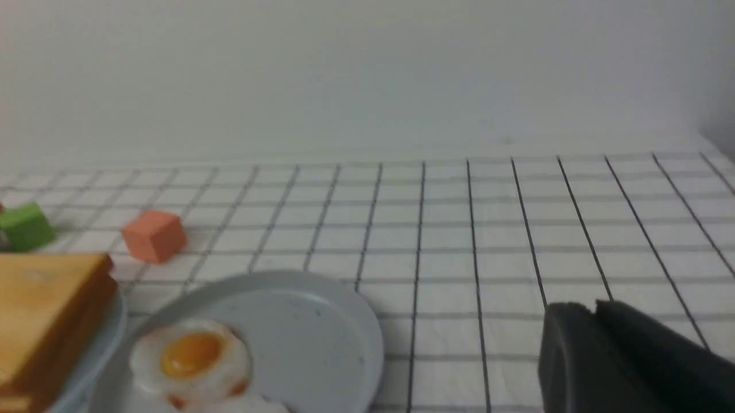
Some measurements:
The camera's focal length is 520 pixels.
[INFO] camera depth of the surface at (498, 32): 53.0 cm.
[INFO] 3D distance between the surface at (410, 284) and the surface at (197, 324): 16.4 cm.
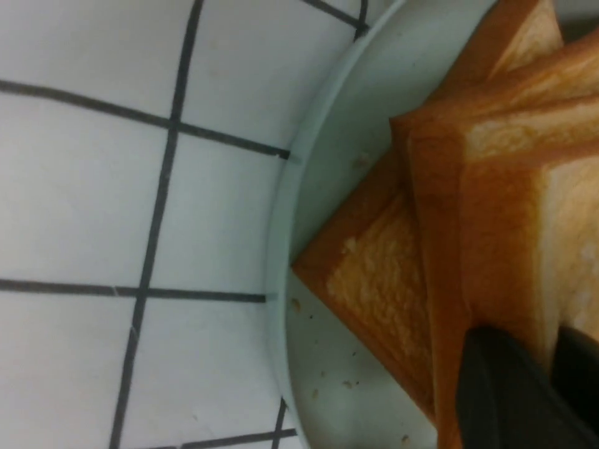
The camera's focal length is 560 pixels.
[INFO] camera depth of the surface at (390, 415): 18.8 cm.
[INFO] 3D distance between the surface at (390, 415) and the surface at (487, 370): 9.8 cm.
